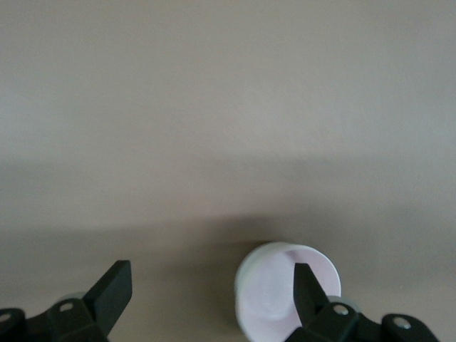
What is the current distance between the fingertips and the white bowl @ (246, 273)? About 13.3 cm.
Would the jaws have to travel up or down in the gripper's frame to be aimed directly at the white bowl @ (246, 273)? Down.
